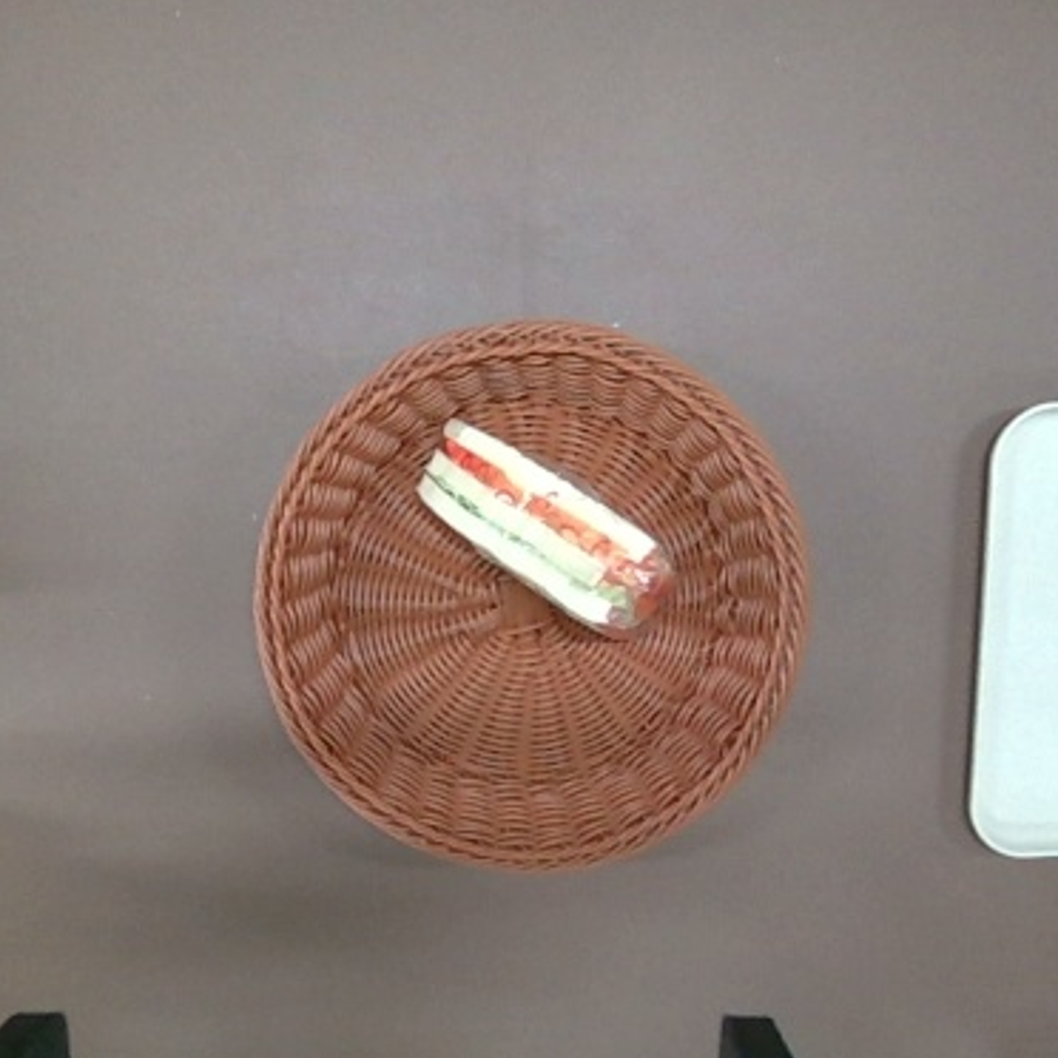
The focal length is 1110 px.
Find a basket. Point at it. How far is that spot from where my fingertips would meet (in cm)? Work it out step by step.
Where the fingertips would meet: pixel (403, 1033), depth ≈ 16.3 cm
Basket: pixel (393, 723), depth ≈ 64.1 cm
Forward = object depth − fingertip depth = 64.1 − 16.3 = 47.8 cm
Right of the fingertips ≈ -4.1 cm
Down from the fingertips ≈ -2.7 cm
Total distance = √(forward² + right² + down²) = √(47.8² + (-4.1)² + (-2.7)²) = 48.1 cm
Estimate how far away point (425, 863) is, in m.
0.672
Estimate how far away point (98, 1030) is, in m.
0.694
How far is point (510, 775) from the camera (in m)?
0.645
